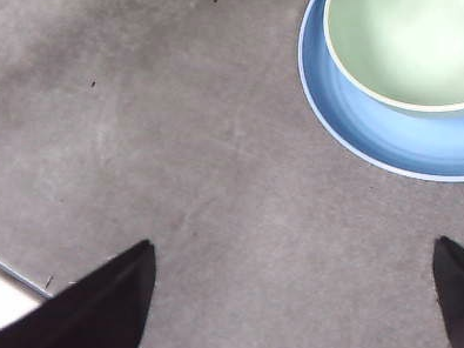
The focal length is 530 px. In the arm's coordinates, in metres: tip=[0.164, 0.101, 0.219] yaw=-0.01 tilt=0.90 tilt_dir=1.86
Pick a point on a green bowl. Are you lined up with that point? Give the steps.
Green bowl: pixel (446, 37)
Going straight down, the gripper lands at: (421, 341)
Gap right in the image ≈ 0.038 m
Gap up in the image ≈ 0.187 m
Image right, in the arm's axes = (cos(yaw), sin(yaw)) = (cos(-0.01), sin(-0.01)) = (1.000, -0.010)
Image up, in the arm's axes = (-sin(yaw), cos(yaw)) = (0.010, 1.000)
Move = gap right × image right + gap up × image up = 0.038 × (1.000, -0.010) + 0.187 × (0.010, 1.000) = (0.040, 0.187) m
Target = tip + move = (0.164, 0.101) + (0.040, 0.187) = (0.204, 0.288) m
Distance to move = √(0.040² + 0.187²) = 0.191 m
Lined up (within 0.02 m)? 0.191 ≥ 0.02, so no
